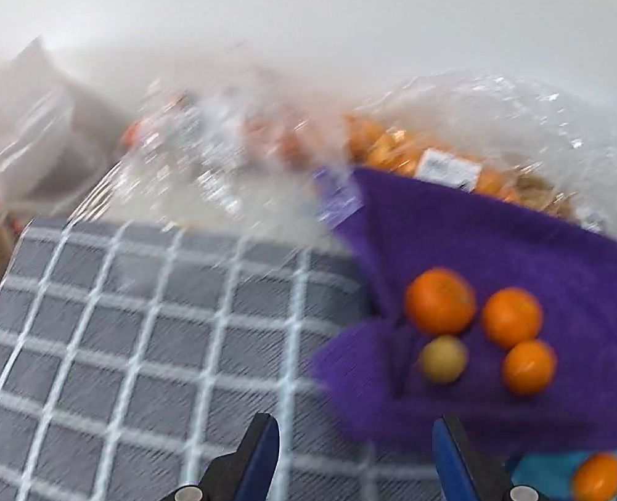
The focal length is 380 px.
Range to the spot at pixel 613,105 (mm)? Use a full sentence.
Along the camera's viewing axis, the spot at pixel 613,105 is 351mm out.
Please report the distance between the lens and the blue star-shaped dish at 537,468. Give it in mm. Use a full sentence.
The blue star-shaped dish at 537,468 is at a depth of 155mm.
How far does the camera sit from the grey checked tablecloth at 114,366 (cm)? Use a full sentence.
From where the picture was taken, the grey checked tablecloth at 114,366 is about 17.8cm away.
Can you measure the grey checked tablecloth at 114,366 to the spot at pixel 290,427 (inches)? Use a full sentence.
The grey checked tablecloth at 114,366 and the spot at pixel 290,427 sit about 3.9in from each other.
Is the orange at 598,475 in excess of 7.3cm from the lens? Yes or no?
Yes
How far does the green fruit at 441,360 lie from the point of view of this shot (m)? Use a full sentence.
In camera coordinates, the green fruit at 441,360 has a depth of 0.181m.
